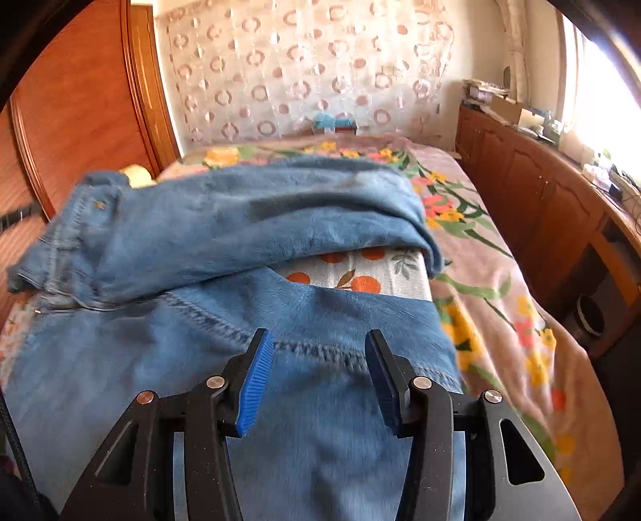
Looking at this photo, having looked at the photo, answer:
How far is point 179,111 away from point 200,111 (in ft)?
0.748

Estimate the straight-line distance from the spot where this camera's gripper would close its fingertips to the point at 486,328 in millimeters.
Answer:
402

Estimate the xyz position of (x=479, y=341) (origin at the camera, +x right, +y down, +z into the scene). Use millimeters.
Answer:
(279, 115, 371)

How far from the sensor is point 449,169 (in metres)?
0.967

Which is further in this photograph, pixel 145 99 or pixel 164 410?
pixel 145 99

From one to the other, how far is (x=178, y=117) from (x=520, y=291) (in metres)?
2.521

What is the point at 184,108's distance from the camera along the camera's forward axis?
63.20 inches

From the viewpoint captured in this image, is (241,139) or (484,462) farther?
(241,139)

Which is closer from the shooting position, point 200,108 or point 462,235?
point 462,235

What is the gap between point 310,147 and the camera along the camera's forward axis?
113.3 cm

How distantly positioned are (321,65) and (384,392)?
78.57 inches

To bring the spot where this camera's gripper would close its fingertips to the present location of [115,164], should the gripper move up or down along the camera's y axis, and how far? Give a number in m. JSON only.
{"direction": "up", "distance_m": 0.547}

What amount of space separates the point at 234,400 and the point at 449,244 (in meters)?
0.613

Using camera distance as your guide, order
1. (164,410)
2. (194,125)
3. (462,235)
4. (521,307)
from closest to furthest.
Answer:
1. (164,410)
2. (521,307)
3. (462,235)
4. (194,125)

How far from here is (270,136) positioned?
1794 mm

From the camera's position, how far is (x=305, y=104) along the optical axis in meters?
1.596

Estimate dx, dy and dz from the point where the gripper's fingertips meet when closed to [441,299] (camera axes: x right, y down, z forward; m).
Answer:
(0.229, 0.009, 0.312)

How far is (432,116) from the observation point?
58.29 inches

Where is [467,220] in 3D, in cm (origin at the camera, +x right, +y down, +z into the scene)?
(43.1, -16.0, 64.3)

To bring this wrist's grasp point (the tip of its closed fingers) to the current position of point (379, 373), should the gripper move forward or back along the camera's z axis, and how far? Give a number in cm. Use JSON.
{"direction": "back", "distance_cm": 3.9}

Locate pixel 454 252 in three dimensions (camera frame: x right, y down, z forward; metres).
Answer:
(0.318, -0.053, 0.541)

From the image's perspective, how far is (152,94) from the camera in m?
1.317

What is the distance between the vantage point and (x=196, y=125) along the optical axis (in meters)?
1.735

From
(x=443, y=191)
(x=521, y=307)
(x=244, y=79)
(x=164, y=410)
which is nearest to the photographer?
(x=164, y=410)

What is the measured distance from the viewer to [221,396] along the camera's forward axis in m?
0.072

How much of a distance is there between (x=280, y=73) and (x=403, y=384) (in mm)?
2040

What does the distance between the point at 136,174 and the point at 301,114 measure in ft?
4.400
